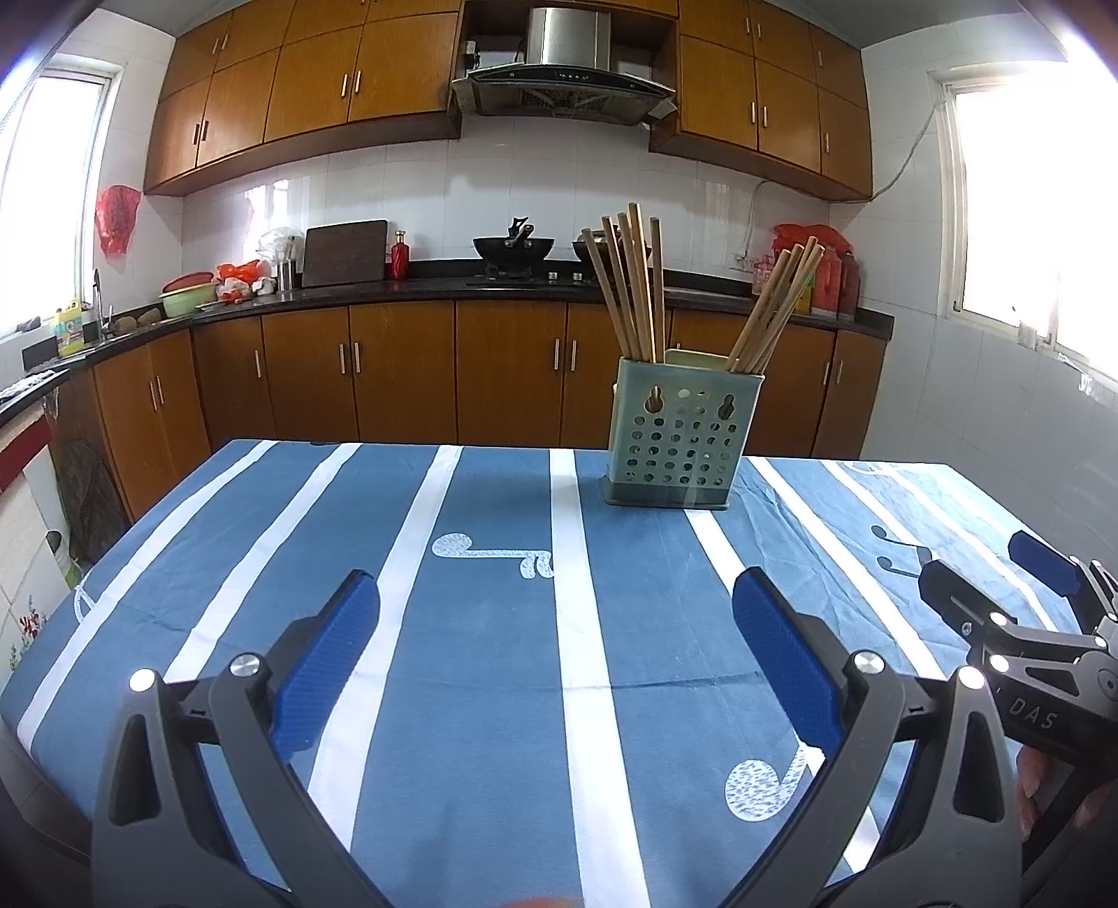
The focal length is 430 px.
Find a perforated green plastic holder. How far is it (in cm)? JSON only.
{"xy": [681, 414], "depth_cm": 37.3}
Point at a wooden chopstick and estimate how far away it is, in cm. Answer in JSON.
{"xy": [603, 279], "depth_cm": 30.8}
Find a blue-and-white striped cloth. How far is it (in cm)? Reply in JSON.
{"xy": [557, 714], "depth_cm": 21.1}
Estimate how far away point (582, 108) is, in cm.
143.2
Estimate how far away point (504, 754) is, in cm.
18.5
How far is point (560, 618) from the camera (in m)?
0.282
